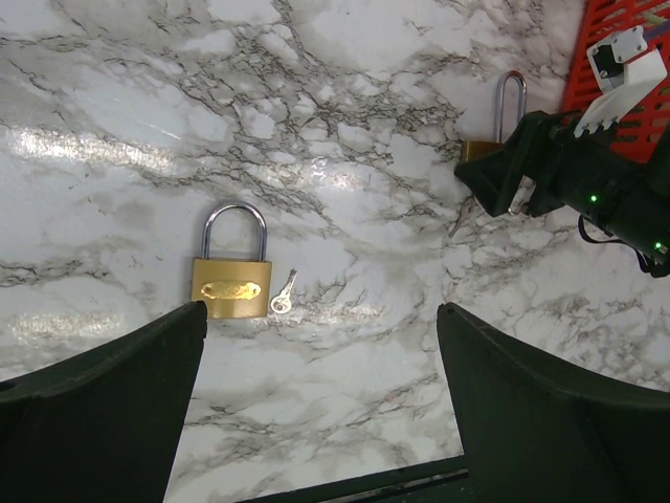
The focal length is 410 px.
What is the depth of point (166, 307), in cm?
34.2
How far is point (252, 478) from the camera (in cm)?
40.4
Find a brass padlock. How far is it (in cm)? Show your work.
Location: (233, 285)
Endpoints: (229, 318), (236, 202)
Size in the image = √((236 − 229)² + (318 − 202)²) = 116 px
Actual size ≈ 9.9 cm
Depth = focal length × actual size ÷ size in the image = 410 × 9.9 ÷ 116 = 35.0 cm
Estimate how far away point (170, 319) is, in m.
0.122
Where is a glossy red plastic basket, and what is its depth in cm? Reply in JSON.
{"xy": [605, 16], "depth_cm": 46.4}
